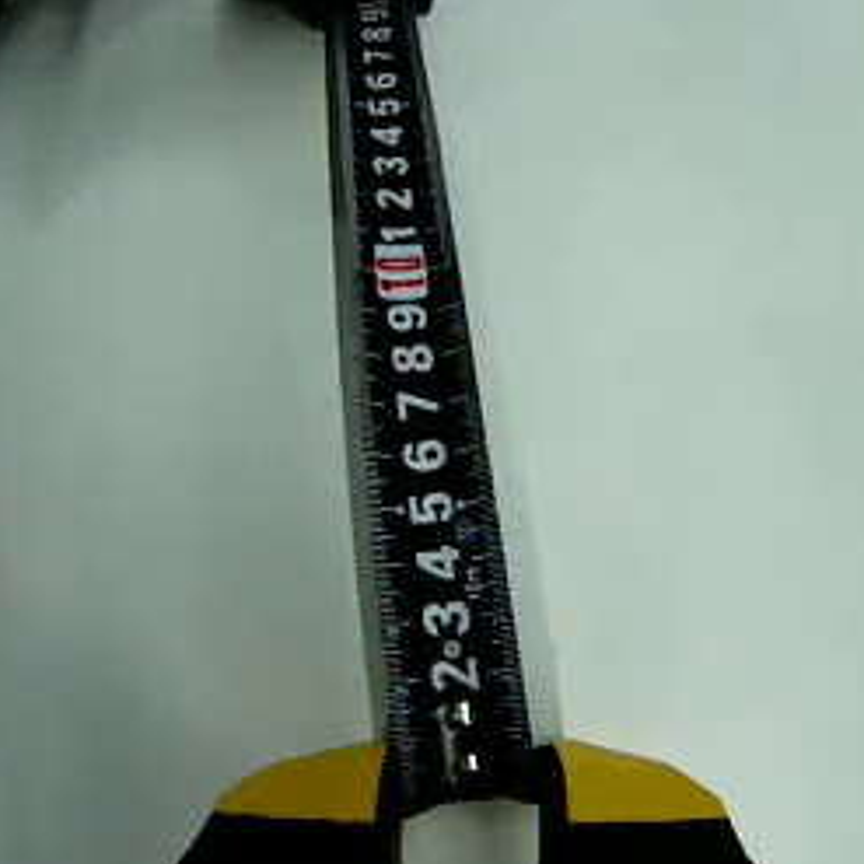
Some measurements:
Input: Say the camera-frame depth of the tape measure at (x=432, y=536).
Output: 0.121 metres
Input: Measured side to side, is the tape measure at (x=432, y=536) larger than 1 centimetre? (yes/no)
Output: yes
